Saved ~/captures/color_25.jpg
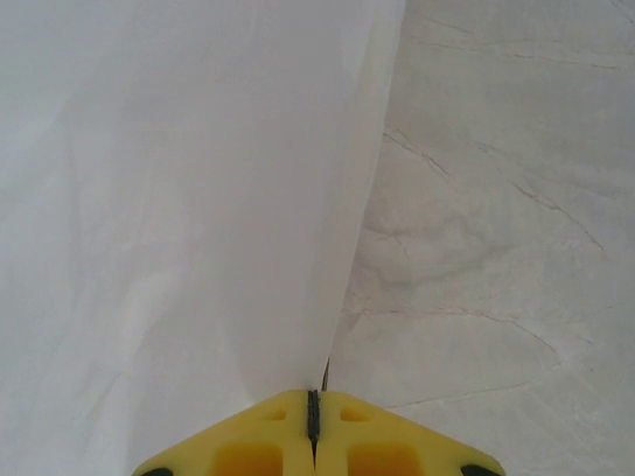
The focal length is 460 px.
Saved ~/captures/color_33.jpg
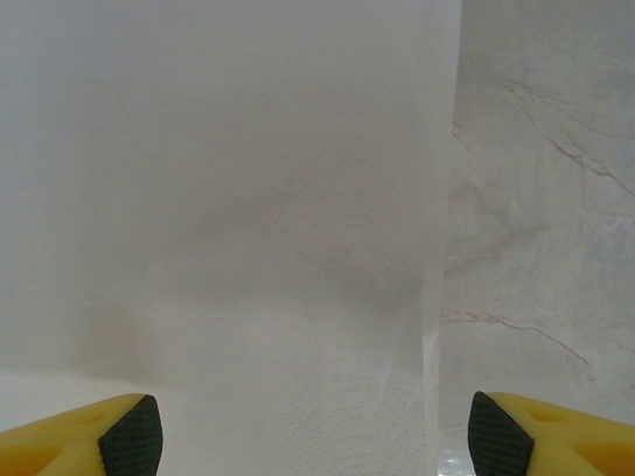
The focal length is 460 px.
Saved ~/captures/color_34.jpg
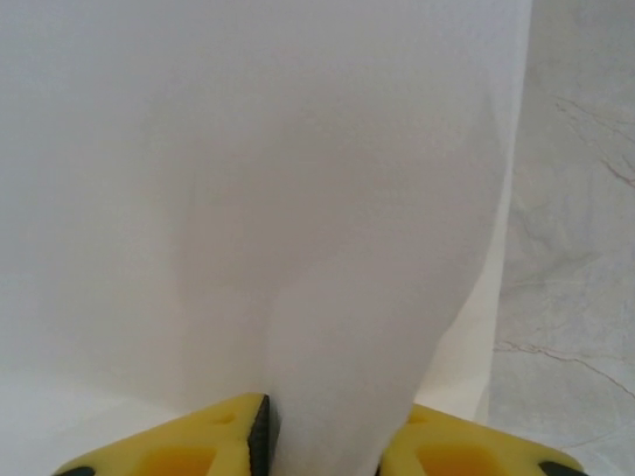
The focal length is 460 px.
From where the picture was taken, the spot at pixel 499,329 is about 0.153 m away.
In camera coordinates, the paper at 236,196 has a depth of 0.164 m.
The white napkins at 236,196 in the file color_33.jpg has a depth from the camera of 0.155 m.
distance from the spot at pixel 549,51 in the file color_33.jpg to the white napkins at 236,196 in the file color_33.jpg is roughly 0.112 m
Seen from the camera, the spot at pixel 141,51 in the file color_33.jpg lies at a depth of 0.146 m.
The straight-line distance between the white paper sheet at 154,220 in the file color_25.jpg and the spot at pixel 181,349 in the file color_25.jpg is 0.050 m.
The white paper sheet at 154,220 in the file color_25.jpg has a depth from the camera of 0.167 m.
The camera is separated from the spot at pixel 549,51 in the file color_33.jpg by 0.147 m.
